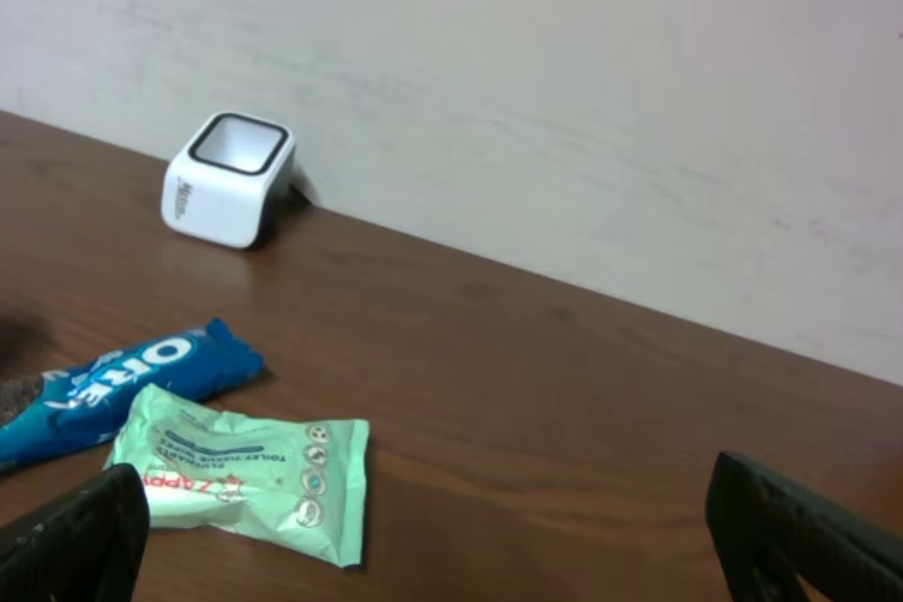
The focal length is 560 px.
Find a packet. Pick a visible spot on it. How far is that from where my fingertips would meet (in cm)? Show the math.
Where the fingertips would meet: pixel (417, 511), depth ≈ 9.5 cm
Packet: pixel (254, 477), depth ≈ 25.8 cm
Ahead = object depth - fingertip depth = 25.8 - 9.5 = 16.3 cm
Right of the fingertips ≈ -7.6 cm
Down from the fingertips ≈ 4.5 cm
Distance = sqrt(ahead^2 + right^2 + down^2) = sqrt(16.3^2 + (-7.6)^2 + 4.5^2) = 18.5 cm
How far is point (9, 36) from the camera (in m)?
0.597
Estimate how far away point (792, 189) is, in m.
0.535
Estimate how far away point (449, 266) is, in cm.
57.6
